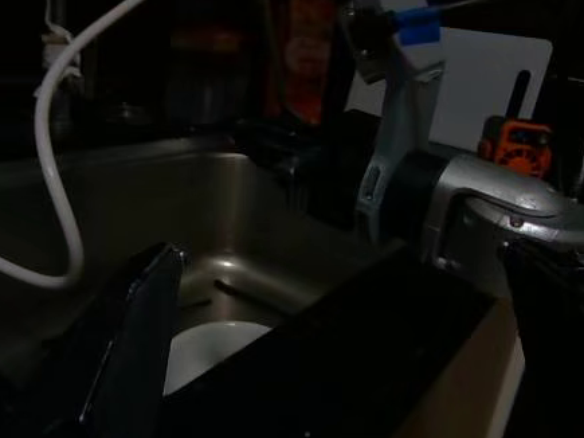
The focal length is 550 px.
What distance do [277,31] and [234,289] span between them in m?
0.38

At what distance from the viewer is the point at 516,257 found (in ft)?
0.35

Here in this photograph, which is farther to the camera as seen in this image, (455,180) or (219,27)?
(219,27)

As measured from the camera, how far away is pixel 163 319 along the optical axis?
98 millimetres

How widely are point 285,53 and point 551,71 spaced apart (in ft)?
1.27

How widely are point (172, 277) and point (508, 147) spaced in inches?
23.81

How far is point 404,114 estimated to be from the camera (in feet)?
0.86

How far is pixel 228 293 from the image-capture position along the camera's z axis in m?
0.75

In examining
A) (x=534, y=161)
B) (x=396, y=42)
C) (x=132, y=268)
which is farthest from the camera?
(x=534, y=161)

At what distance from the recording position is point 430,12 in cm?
25.0

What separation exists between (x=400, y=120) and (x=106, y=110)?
0.52 m

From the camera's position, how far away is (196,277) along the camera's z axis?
2.502 ft

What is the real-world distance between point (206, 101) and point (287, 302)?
1.015ft

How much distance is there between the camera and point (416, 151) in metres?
0.28

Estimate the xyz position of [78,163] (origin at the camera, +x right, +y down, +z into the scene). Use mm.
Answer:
(-235, -62, 601)

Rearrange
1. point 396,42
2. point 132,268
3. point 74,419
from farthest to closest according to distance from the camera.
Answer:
1. point 396,42
2. point 132,268
3. point 74,419

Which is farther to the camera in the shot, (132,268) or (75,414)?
(132,268)

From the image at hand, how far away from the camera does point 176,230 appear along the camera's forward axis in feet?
2.41

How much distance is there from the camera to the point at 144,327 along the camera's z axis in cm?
8.8

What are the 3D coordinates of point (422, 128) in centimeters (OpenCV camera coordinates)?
(6.6, -4.6, 27.3)

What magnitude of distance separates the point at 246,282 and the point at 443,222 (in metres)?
0.52

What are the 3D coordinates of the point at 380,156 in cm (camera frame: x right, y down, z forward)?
(4.5, -3.2, 27.4)

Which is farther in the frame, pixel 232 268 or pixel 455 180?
pixel 232 268
